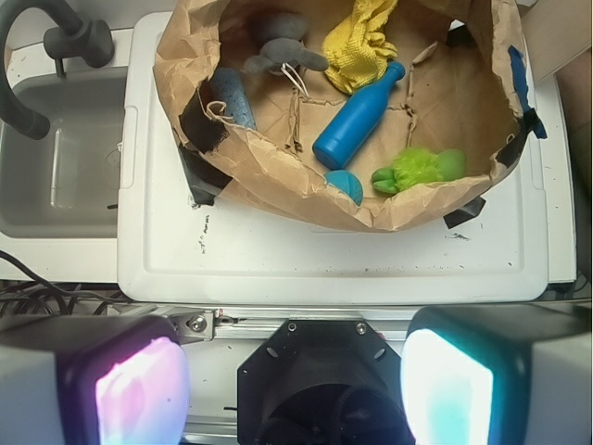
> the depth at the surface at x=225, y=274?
In this image, the depth of the surface at x=225, y=274 is roughly 0.278 m.
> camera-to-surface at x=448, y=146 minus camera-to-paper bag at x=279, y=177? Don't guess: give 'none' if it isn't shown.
Measured from the camera, the surface at x=448, y=146 sits behind the paper bag at x=279, y=177 by 0.107 m.
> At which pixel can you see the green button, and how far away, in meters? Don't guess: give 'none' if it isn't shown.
none
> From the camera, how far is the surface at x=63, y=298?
The scene depth at the surface at x=63, y=298 is 0.299 m.
